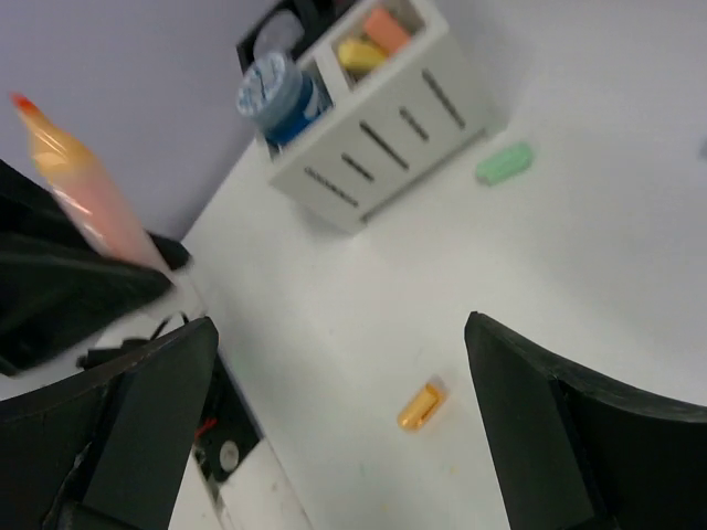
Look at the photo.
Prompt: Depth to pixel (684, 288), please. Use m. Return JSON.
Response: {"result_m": 0.285}

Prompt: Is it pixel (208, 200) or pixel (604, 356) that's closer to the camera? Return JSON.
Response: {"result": "pixel (604, 356)"}

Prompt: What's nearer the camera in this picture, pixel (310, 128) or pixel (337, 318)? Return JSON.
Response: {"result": "pixel (310, 128)"}

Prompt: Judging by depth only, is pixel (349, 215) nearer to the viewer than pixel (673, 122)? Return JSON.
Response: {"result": false}

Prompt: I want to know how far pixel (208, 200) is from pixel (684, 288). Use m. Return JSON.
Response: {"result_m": 0.626}

